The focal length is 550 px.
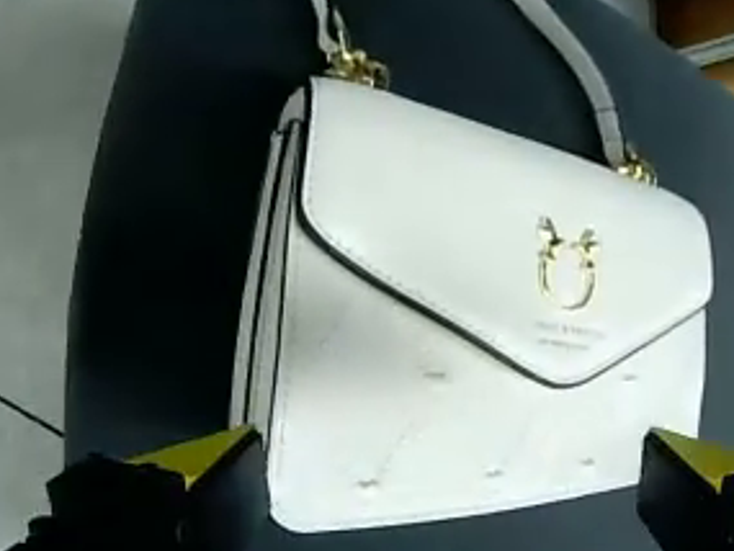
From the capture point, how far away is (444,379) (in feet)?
0.53

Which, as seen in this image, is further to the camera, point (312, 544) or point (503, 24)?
point (503, 24)

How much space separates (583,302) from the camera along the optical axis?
0.594 ft

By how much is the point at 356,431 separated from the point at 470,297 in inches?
2.08

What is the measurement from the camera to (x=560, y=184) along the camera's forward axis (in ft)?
0.60

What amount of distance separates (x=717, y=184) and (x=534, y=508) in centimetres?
24.5

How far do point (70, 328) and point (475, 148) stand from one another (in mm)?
153

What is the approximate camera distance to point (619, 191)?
0.642ft

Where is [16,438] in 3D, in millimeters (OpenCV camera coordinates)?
(-566, 260, 710)

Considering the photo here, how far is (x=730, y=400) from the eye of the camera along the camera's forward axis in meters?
0.33

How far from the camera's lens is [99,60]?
732 millimetres

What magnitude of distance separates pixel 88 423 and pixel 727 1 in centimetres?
143.1

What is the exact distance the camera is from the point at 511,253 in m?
0.17

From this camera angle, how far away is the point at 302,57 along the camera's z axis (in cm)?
20.1

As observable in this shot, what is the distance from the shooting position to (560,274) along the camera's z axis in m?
0.18

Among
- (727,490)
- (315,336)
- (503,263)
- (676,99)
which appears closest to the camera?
(727,490)

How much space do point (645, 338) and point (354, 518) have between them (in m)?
0.13

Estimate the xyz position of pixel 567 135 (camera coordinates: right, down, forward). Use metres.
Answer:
(0.099, -0.070, 0.253)

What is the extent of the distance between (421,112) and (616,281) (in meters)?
0.10

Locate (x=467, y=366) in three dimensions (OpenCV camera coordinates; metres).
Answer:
(0.030, 0.028, 0.165)

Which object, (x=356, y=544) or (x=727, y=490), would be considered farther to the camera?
(x=356, y=544)

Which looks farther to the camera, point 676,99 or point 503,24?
point 676,99

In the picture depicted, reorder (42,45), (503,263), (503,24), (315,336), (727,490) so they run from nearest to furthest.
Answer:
(727,490), (315,336), (503,263), (503,24), (42,45)
